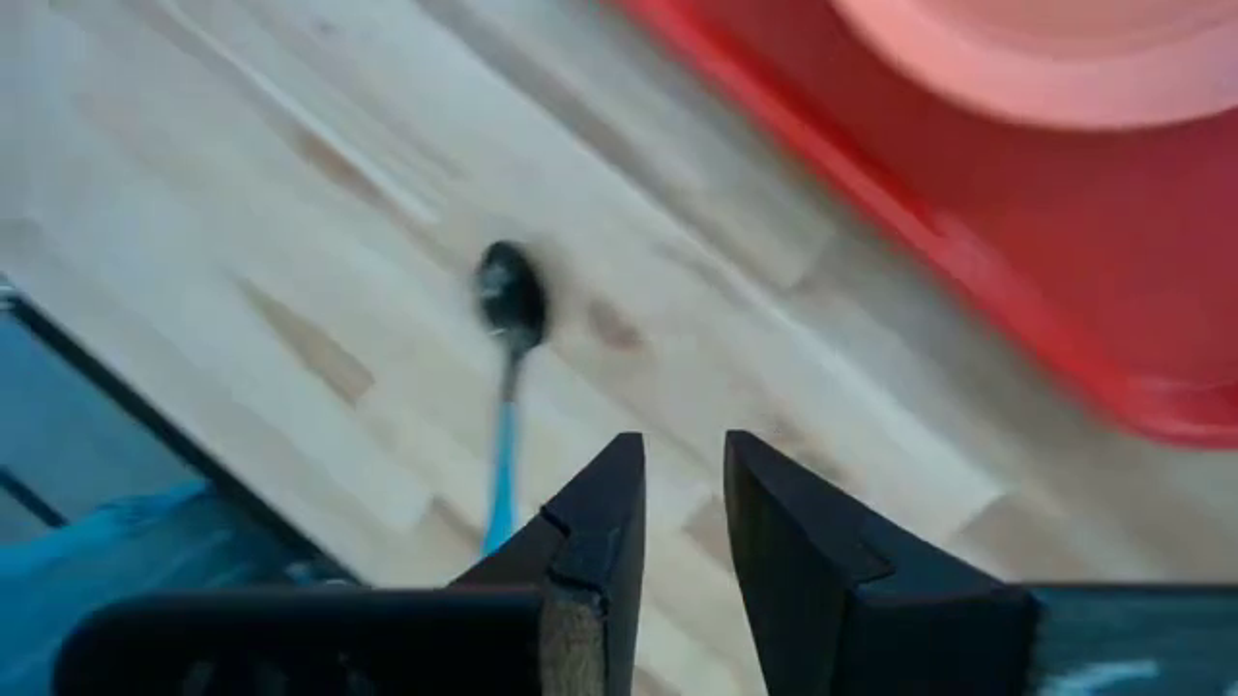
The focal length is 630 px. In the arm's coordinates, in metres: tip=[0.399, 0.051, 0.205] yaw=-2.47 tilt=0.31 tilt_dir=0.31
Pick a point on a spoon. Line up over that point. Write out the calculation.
Spoon: at (513, 310)
Spot straight below the gripper: (778, 283)
Gap right in the image: about -0.131 m
Gap up in the image: about -0.016 m
Image right, in the arm's axes = (cos(yaw), sin(yaw)) = (cos(-2.47), sin(-2.47)) = (-0.783, -0.622)
Image up, in the arm's axes = (-sin(yaw), cos(yaw)) = (0.622, -0.783)
Move = gap right * image right + gap up * image up = -0.131 * (-0.783, -0.622) + (-0.016) * (0.622, -0.783) = (0.093, 0.094) m
Target = tip + move = (0.399, 0.051) + (0.093, 0.094) = (0.492, 0.145) m
Length of the move = sqrt(0.093^2 + 0.094^2) = 0.132 m
Lined up already (within 0.02 m)? 0.132 >= 0.02, so no
